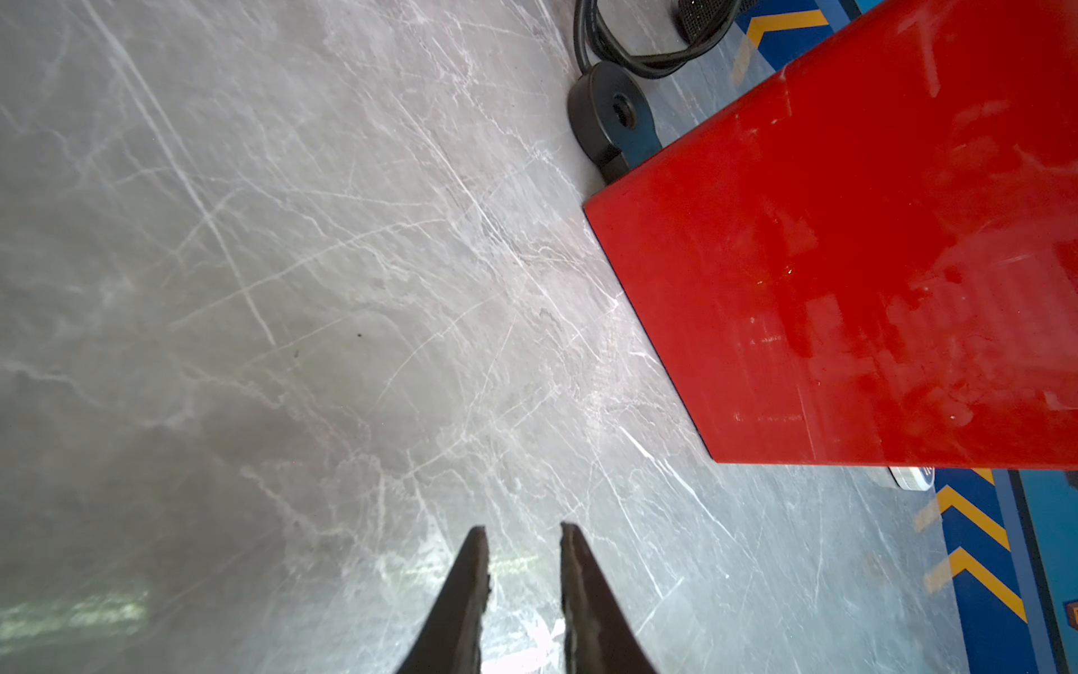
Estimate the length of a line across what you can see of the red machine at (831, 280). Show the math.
Physical size ≈ 18.2 cm
Endpoints: (831, 38), (831, 463)
Size in pixels = 463 − 38 = 425 px
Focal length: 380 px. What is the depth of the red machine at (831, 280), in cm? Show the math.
Distance = focal length × physical size ÷ size in pixels = 380 × 18.2 ÷ 425 = 16.3 cm
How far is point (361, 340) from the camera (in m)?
0.139
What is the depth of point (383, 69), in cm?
16.3
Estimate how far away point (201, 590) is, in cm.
10.4
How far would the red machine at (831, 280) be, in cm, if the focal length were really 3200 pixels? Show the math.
Distance = focal length × physical size ÷ size in pixels = 3200 × 18.2 ÷ 425 = 137.0 cm
